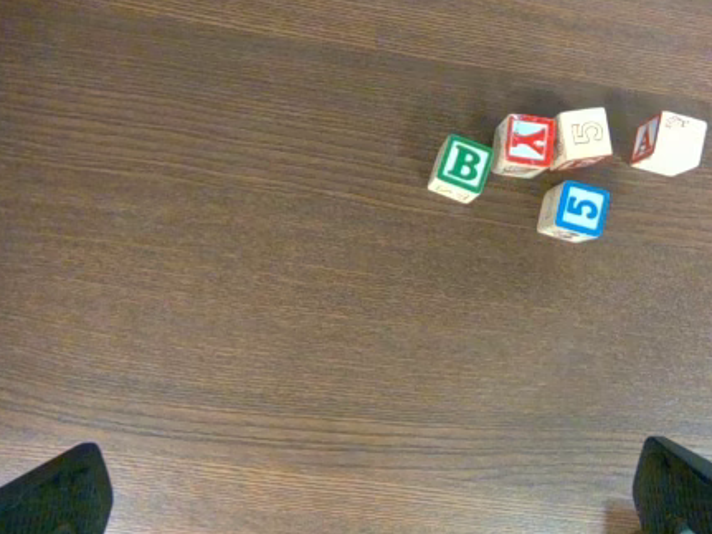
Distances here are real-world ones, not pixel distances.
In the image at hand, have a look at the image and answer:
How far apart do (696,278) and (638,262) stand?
1.68 inches

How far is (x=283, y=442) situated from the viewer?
34.1 cm

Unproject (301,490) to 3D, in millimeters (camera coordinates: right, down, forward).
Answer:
(-35, 142, 339)

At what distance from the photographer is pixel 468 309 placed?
350 millimetres

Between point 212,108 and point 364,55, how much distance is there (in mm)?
106

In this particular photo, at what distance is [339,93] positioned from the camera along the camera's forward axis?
0.358 metres

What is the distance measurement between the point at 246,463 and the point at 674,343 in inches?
11.60

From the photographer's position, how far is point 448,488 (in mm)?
341

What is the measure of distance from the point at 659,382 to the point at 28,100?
454 mm

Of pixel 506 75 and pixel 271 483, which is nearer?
pixel 271 483

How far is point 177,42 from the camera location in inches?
14.10

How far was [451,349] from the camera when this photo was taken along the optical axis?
34.8 cm

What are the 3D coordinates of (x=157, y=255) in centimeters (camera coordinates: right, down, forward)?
(-12.6, -0.7, 34.8)

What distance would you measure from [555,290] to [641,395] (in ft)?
0.302

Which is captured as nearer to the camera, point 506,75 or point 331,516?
point 331,516

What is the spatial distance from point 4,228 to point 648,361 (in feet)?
1.406

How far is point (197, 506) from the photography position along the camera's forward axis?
337 millimetres

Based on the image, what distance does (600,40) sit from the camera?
1.200 feet

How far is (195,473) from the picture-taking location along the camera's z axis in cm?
33.8

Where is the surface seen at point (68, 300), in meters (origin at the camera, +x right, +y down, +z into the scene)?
(-0.182, 0.021, 0.344)
